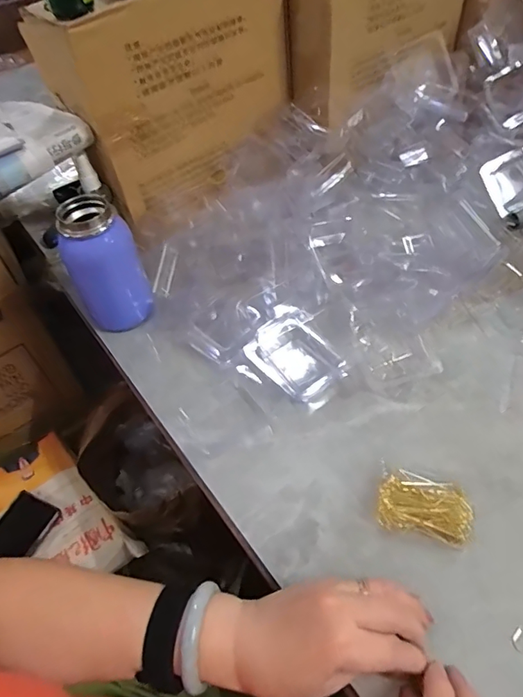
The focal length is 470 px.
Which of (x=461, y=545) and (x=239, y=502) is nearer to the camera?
(x=461, y=545)

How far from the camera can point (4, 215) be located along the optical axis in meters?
0.72

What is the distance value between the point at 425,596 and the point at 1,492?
649 mm

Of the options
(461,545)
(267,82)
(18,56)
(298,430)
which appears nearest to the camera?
(461,545)

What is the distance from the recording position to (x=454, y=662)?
0.32 metres

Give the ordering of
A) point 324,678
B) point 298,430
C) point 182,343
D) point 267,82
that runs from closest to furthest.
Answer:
1. point 324,678
2. point 298,430
3. point 182,343
4. point 267,82

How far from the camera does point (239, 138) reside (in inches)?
25.55

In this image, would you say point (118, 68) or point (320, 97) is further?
point (320, 97)

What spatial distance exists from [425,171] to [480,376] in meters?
0.33

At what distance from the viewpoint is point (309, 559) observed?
1.227ft

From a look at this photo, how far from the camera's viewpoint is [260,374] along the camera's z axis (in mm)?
491

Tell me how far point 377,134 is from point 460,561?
1.739 feet

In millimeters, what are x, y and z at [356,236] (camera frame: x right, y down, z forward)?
(114, -134, 566)

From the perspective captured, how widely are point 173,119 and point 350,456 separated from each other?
445 millimetres

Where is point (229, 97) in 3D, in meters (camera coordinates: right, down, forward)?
(-0.041, -0.324, 0.606)

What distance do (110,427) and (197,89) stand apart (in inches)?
20.41

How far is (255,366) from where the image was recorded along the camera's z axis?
0.50m

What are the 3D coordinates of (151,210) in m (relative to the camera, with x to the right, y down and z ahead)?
(-0.145, -0.182, 0.620)

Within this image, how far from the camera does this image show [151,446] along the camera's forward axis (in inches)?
32.23

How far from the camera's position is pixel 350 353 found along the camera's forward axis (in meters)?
0.50

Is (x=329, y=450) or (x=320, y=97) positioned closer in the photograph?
(x=329, y=450)

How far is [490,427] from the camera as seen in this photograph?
43.5 cm

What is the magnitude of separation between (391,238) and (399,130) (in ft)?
0.61
